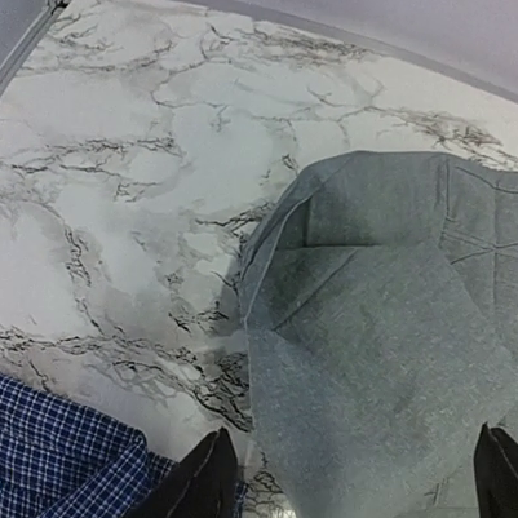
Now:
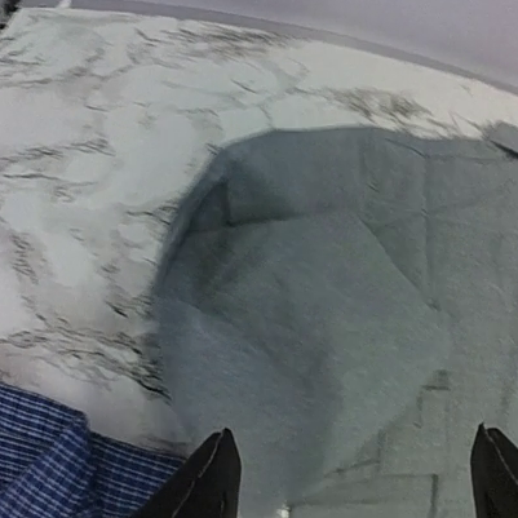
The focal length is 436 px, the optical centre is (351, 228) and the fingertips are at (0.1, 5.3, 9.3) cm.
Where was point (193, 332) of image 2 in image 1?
[281, 365]
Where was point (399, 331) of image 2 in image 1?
[478, 372]
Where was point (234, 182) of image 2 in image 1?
[316, 202]
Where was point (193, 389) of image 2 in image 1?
[281, 424]
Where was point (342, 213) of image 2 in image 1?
[425, 245]
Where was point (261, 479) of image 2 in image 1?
[343, 517]
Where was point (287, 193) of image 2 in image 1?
[366, 217]
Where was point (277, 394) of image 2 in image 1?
[363, 433]
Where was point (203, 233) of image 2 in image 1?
[280, 252]
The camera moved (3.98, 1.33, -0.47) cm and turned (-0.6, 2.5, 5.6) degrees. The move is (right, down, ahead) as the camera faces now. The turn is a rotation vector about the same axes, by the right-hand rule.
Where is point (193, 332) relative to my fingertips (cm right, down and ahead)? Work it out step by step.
Same point in image 1: (281, 365)
Lens distortion: too large to triangulate
Depth by eye ≈ 19.0 cm
Right of the camera ≈ -7.4 cm
Down from the camera ≈ 4.8 cm
Offset = (right, down, depth) − fingertips = (-7.4, 4.8, 19.0) − (0.1, 5.3, 9.3) = (-7.5, -0.5, 9.7) cm
Would closing now pinch that exact spot? no
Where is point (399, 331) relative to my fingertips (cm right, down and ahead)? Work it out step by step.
Same point in image 1: (478, 372)
Lens distortion: too large to triangulate
Depth by eye ≈ 22.7 cm
Right of the camera ≈ 2.6 cm
Down from the camera ≈ 5.5 cm
Offset = (right, down, depth) − fingertips = (2.6, 5.5, 22.7) − (0.1, 5.3, 9.3) = (2.5, 0.2, 13.4) cm
Would closing now pinch that exact spot? no
